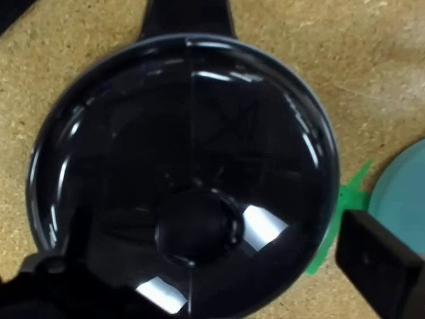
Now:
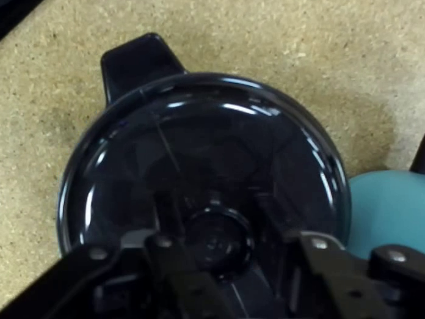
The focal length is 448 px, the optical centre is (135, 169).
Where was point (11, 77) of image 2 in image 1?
[65, 28]
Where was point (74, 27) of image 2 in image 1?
out of view
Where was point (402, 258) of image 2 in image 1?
on the gripper
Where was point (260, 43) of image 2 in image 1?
out of view
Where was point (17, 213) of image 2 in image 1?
hidden
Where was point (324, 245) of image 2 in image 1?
on the gripper
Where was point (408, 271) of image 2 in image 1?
on the gripper
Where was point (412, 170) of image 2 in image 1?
out of view
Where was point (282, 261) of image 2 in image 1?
on the gripper
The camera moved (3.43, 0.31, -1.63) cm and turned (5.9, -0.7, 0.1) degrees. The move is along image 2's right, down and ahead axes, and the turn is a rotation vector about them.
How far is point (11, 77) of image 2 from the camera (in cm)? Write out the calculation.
Match in image 1: (65, 28)
Lens distortion: small
With the camera's turn undone = (65, 28) rotated by (-5.9, 0.7, -0.1) degrees = (72, 78)
Shift in x = 72 - 11 = 61 px
Pixels from centre = 72 - 135 = -63 px
Depth = (focal length × move right - pixels from centre × move ahead) / shift = (448 × 3.43 - (-63) × (-1.63)) / 61 = (1536.64 - 102.69) / 61 = 1433.95 / 61 = 23.5 cm
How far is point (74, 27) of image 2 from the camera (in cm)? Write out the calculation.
Match in image 1: out of view, so can't triangulate
Estimated depth ≈ 23.3 cm
